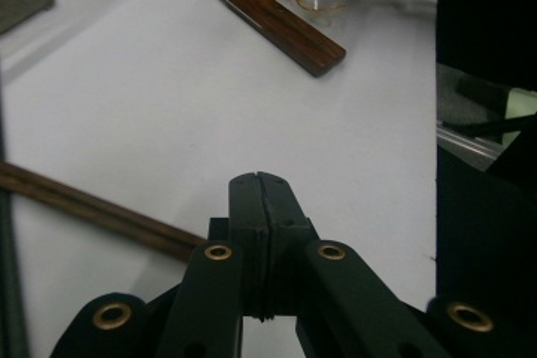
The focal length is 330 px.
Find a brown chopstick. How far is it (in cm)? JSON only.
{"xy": [164, 237], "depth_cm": 14.0}
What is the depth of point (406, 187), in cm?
18.1
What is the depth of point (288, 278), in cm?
7.3
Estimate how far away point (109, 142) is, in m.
0.164
